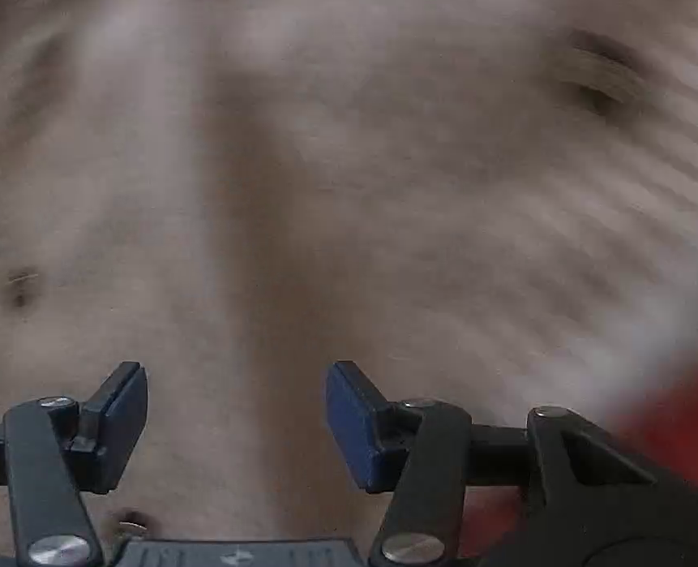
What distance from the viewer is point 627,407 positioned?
0.514ft

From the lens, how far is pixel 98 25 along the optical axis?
0.361 meters

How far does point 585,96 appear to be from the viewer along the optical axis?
188mm

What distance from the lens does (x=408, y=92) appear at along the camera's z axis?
0.219 m

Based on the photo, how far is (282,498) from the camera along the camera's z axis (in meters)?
0.205

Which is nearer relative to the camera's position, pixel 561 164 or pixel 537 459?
pixel 537 459

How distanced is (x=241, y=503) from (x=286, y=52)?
0.621 ft

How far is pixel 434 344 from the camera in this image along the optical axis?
19.5 centimetres

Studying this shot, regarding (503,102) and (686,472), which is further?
(503,102)

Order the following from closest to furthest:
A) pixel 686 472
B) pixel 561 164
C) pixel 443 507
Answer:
pixel 443 507, pixel 686 472, pixel 561 164

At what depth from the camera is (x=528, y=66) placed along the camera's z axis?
0.198m

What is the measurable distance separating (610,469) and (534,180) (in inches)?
5.01

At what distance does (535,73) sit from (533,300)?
0.080 metres

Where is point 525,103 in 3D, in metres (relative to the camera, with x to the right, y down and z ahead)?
(0.063, -0.060, 0.197)

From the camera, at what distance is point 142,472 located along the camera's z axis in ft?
0.794

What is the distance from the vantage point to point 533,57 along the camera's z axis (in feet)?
0.649

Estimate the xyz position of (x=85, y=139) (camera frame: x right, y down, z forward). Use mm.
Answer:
(-154, -85, 324)

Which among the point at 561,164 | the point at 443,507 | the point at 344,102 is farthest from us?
the point at 344,102

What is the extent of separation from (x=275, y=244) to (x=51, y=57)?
0.918 feet

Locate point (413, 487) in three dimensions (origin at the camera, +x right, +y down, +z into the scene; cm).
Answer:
(0.9, 2.7, 7.6)

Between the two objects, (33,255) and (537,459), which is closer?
(537,459)

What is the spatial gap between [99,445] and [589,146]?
0.168m

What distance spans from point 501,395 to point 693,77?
12.2 cm
